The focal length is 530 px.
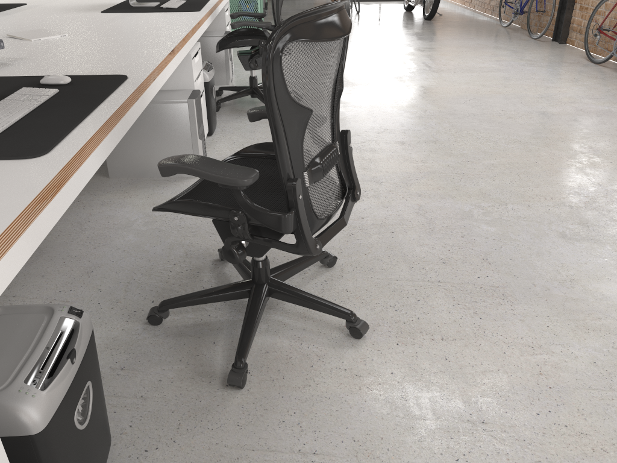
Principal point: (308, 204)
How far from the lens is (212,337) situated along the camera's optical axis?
1848mm

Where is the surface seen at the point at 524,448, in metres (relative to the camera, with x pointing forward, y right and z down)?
(1.44, 0.58, 0.66)

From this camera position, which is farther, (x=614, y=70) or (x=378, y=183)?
(x=614, y=70)

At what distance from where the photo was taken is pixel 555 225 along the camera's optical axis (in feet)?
8.37

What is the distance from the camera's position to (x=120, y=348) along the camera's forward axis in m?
1.80

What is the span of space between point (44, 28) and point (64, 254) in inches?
60.5

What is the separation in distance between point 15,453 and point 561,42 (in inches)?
288

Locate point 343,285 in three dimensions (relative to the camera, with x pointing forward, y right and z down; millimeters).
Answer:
(2121, 140, 322)

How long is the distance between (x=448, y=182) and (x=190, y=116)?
1484 mm

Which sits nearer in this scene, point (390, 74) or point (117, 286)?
point (117, 286)

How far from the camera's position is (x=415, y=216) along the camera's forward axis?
2.64m

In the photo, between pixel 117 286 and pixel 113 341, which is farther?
pixel 117 286

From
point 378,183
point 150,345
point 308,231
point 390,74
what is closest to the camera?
point 308,231

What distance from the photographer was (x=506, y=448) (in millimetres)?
1443

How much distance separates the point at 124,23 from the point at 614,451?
319 centimetres

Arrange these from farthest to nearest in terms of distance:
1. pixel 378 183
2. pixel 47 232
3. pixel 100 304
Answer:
pixel 378 183 → pixel 100 304 → pixel 47 232

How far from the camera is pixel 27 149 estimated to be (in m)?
1.31

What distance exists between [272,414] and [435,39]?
21.3ft

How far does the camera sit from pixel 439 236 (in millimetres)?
2467

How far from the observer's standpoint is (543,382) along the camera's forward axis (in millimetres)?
1657

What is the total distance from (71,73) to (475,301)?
178cm

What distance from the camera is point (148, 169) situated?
3060 millimetres

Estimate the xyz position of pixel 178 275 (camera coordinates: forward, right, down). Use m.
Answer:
(2.19, -0.53, 0.29)
